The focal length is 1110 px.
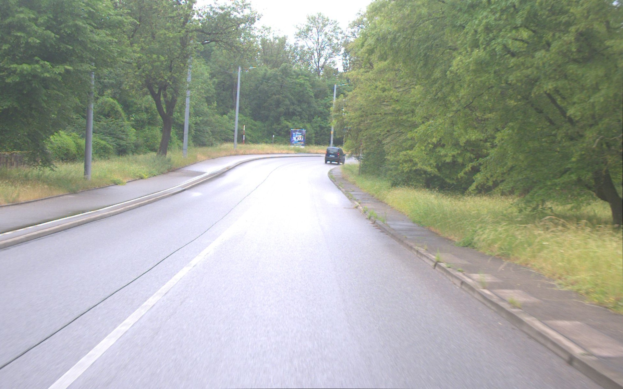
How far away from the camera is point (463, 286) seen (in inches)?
598

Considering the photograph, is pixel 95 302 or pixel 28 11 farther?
pixel 28 11

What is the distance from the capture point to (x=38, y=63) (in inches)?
1512

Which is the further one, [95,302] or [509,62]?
[509,62]

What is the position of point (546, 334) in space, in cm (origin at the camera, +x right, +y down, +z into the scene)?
(220, 133, 1031)

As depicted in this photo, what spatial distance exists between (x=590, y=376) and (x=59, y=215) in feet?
68.6

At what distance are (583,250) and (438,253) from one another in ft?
16.4

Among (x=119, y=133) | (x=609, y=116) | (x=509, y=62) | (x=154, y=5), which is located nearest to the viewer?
(x=609, y=116)

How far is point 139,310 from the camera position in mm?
12232

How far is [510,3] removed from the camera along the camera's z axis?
23886mm

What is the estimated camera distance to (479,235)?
23.2 metres

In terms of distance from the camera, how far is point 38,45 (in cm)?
3810

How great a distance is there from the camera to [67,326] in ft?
36.0

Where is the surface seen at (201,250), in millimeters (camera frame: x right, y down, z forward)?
(-2001, 1104, 20667)

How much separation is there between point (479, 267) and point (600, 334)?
268 inches

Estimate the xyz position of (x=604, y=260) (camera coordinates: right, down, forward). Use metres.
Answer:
(3.60, 0.85, 13.53)

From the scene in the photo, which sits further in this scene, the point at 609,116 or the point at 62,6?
the point at 62,6

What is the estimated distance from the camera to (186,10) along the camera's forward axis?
215 feet

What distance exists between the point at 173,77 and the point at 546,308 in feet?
180

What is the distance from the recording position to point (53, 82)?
39769 millimetres

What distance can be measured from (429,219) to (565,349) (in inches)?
926

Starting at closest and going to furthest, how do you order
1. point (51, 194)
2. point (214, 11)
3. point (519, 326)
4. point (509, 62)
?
1. point (519, 326)
2. point (509, 62)
3. point (51, 194)
4. point (214, 11)

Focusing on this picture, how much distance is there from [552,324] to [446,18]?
18112mm
